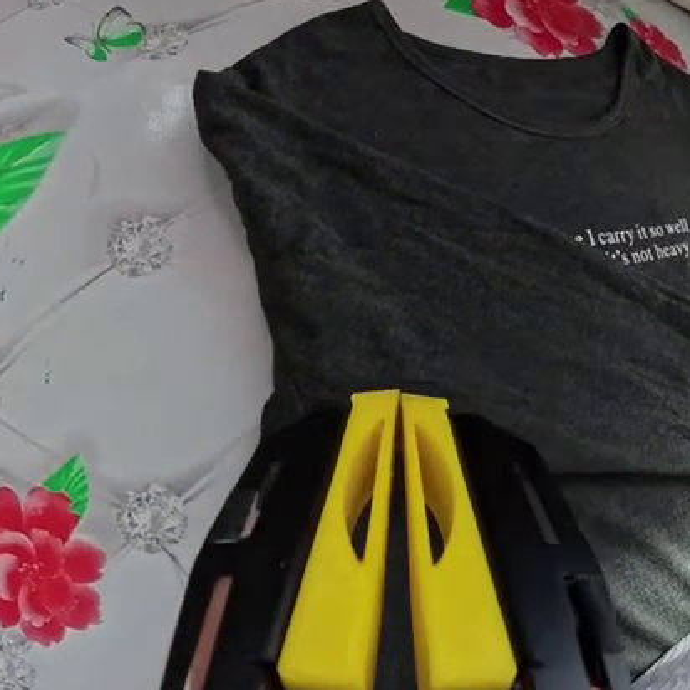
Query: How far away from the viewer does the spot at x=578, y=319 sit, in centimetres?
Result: 28.0cm
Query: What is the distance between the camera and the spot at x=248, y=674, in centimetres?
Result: 5.7cm
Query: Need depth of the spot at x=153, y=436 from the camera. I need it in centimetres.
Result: 22.8cm
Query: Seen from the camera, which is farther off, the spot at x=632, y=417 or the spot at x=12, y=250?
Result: The spot at x=632, y=417
